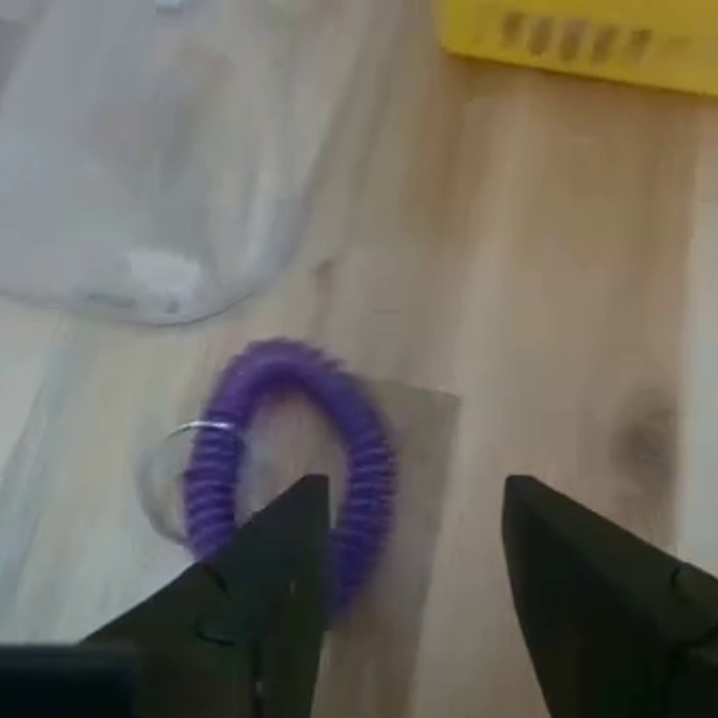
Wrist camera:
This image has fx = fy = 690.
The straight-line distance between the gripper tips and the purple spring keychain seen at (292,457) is 38 mm.
